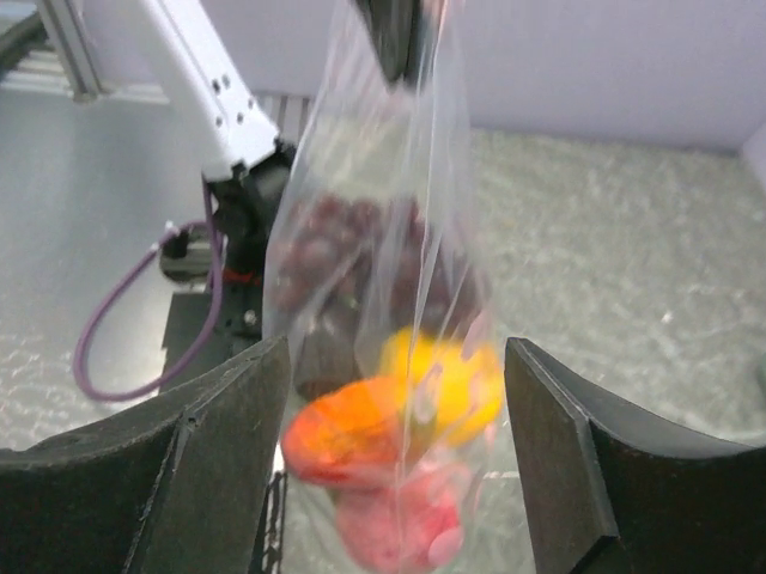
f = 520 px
- How far is it, along the gripper's heading, from the fingertips to the bag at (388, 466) (inches)?
- 0.4 inches
- How far left or right of the fingertips is the bag (inches)?
- left by 0.3 inches
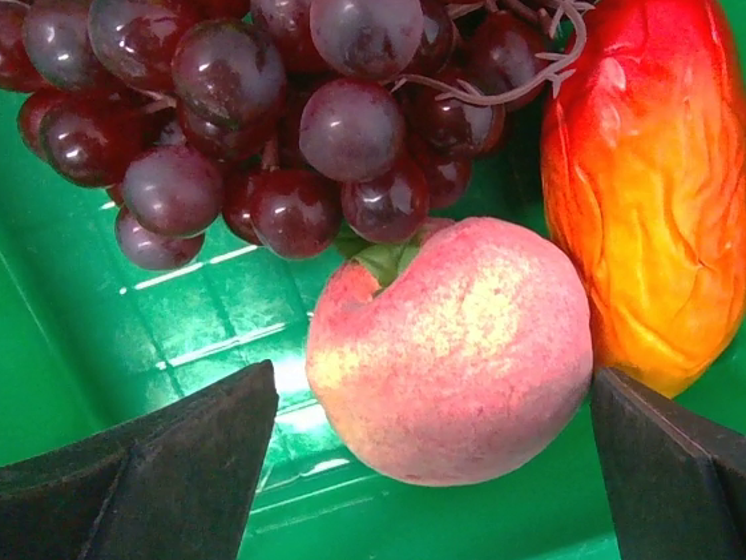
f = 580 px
- How far left or right of the fingertips is the peach at (451, 355) (inches)?
- right by 0.2 inches
